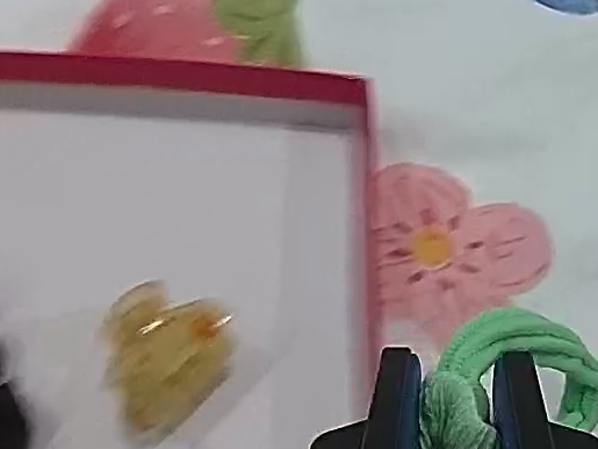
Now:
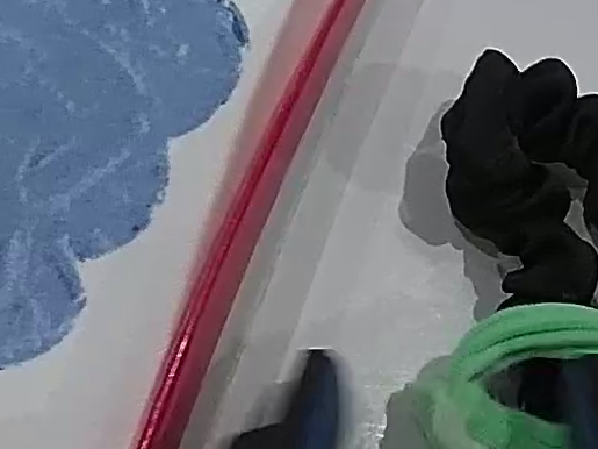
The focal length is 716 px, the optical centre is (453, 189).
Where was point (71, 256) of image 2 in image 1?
out of view
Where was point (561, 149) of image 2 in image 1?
out of view
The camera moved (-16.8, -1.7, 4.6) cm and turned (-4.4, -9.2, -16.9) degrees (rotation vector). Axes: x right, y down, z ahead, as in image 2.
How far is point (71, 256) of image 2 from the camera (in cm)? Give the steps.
Match in image 1: out of view, so can't triangulate
Depth by eye: about 12.1 cm
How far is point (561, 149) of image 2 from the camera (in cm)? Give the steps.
Match in image 1: out of view, so can't triangulate
Depth by eye: about 15.7 cm
